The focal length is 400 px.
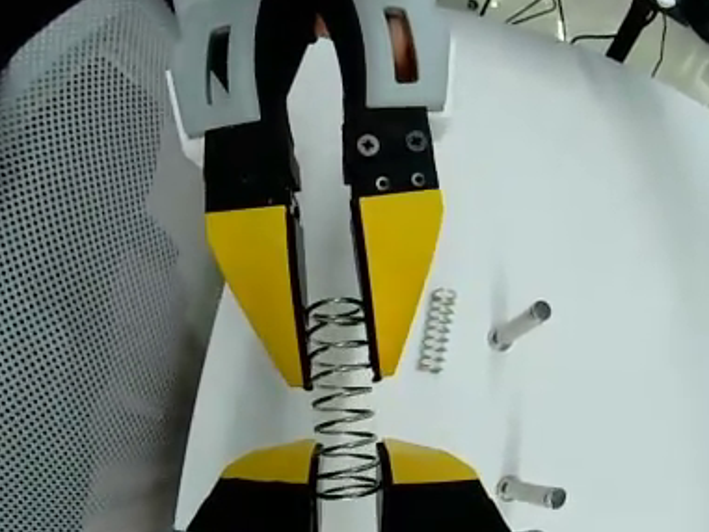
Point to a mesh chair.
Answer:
(23, 296)

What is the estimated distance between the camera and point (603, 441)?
0.212m

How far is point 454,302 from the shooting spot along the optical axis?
24.8cm

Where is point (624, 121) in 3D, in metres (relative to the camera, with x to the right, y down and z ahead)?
(0.314, -0.167, 0.356)

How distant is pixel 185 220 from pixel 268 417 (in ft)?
0.446

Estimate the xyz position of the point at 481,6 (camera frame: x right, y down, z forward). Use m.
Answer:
(0.724, -1.451, 1.779)

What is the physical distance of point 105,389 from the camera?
0.177m

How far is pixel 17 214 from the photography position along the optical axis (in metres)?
0.133

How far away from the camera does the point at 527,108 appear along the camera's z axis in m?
0.343

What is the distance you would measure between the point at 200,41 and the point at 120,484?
228mm

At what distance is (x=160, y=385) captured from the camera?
221mm

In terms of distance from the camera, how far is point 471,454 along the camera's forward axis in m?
0.209

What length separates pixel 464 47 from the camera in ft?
1.251

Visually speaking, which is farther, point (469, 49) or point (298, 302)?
point (469, 49)

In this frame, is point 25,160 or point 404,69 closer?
point 404,69

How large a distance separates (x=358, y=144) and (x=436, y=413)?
0.178 meters

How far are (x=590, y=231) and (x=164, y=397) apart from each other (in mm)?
343

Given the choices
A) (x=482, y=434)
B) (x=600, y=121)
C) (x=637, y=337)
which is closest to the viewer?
(x=482, y=434)

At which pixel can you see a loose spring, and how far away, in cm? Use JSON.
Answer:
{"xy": [434, 332], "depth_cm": 23.9}
